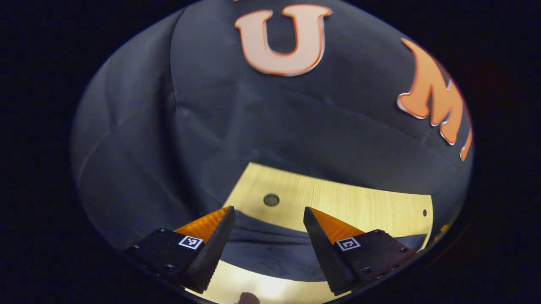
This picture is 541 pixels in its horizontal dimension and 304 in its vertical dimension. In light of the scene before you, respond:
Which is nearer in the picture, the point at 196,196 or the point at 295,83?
the point at 295,83

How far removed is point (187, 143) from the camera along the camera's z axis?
641 mm

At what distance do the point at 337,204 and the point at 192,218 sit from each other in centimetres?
95.2

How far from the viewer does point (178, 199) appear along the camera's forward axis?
65.4cm

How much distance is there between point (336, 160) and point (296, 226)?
13.28 inches

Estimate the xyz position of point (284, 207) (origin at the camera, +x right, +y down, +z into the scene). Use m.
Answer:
(0.046, 0.200, 0.431)

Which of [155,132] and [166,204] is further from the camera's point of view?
[166,204]

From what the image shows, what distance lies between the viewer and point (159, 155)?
49.3 cm

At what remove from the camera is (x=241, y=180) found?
523 mm

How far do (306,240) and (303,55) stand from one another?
0.617m

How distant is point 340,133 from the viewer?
1.386 feet

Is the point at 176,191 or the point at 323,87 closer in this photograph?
the point at 323,87

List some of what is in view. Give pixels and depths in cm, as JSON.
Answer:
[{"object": "table", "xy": [346, 207], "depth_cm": 41.6}, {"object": "jeans", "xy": [266, 249], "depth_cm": 30.0}]

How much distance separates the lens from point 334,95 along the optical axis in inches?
13.12

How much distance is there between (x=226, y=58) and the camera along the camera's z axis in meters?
0.369

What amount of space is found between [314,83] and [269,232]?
524mm

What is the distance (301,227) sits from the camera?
36.5 centimetres

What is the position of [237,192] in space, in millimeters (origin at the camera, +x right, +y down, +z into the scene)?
(-122, 156, 472)
